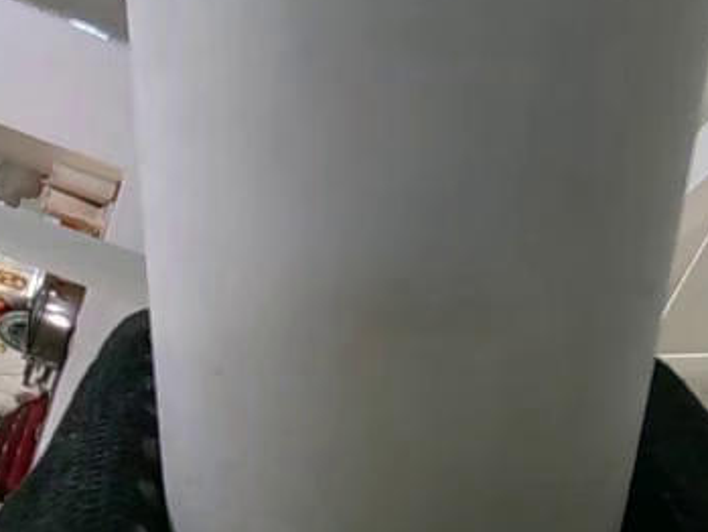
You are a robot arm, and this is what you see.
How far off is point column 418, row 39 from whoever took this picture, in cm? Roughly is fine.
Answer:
5 centimeters.
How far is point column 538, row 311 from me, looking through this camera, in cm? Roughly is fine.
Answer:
5 centimeters.
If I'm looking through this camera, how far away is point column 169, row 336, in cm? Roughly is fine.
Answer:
6 centimeters.
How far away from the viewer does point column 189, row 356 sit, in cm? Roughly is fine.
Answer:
6 centimeters.
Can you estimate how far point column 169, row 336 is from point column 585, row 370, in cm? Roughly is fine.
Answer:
3 centimeters.
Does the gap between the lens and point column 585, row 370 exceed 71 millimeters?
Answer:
No.
